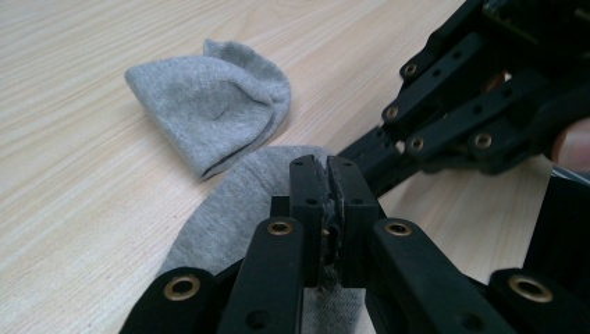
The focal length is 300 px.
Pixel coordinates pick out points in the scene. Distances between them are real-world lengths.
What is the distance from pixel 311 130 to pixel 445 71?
93 mm

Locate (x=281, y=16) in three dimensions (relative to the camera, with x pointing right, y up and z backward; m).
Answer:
(-0.012, 0.140, -0.278)

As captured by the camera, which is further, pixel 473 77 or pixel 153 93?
pixel 153 93

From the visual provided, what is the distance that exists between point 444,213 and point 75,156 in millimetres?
213

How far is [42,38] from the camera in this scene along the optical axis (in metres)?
0.228

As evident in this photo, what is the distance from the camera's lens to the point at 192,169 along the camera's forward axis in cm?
15.8

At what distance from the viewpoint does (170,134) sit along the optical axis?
16.0 cm

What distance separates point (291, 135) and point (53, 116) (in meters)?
0.148

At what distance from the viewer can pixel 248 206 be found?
12.3 cm

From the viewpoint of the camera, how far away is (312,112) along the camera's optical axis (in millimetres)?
209

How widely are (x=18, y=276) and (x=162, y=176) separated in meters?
0.074

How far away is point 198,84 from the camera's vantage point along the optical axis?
168 mm

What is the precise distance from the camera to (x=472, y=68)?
12.3 cm

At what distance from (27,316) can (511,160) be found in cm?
19.8

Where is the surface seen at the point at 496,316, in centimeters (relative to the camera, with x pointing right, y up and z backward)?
(3.1, -2.3, -4.6)

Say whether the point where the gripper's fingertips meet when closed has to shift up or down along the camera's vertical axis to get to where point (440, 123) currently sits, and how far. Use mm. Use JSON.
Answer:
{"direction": "up", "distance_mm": 24}

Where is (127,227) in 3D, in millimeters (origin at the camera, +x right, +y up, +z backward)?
(-84, -30, -150)

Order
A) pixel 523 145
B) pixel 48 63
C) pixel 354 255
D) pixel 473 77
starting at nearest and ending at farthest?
pixel 354 255 → pixel 523 145 → pixel 473 77 → pixel 48 63

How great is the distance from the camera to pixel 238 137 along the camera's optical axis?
17.6 cm

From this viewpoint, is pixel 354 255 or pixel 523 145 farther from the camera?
pixel 523 145

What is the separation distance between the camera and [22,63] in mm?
211

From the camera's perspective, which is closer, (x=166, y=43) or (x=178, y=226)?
(x=178, y=226)

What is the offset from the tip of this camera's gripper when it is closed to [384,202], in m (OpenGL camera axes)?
(0.041, -0.013, -0.058)

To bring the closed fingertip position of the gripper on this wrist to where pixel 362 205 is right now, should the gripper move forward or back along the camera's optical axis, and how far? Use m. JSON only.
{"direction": "back", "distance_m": 0.038}

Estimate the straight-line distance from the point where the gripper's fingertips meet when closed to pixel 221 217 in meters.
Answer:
0.042

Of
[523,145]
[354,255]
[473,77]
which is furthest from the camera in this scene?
[473,77]

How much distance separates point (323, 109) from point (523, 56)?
0.385 ft
